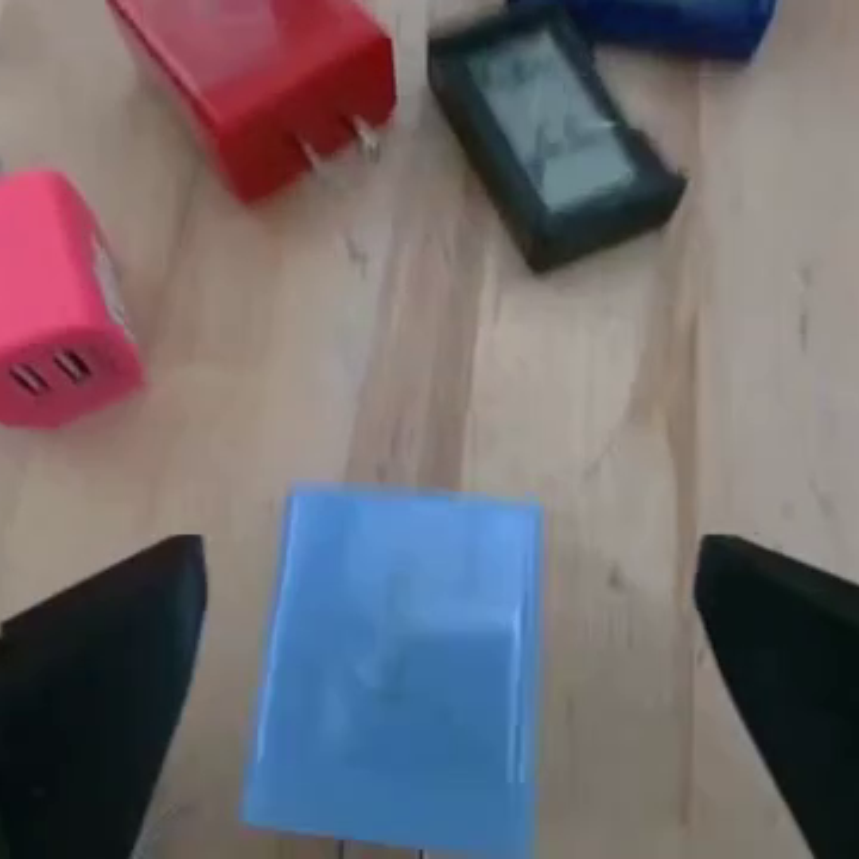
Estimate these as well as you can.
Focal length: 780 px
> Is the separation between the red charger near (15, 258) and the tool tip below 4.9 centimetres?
no
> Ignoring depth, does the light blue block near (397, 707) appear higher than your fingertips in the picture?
No.
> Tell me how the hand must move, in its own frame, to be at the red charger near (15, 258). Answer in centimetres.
In the end effector's own frame, reaching the red charger near (15, 258) takes a move of 7.8 centimetres to the left, 3.6 centimetres up and 5.0 centimetres forward.
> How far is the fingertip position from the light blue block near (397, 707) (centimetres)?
About 2.5 centimetres from the light blue block near (397, 707).
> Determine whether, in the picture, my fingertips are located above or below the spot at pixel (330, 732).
In the picture, the fingertips are above the spot at pixel (330, 732).
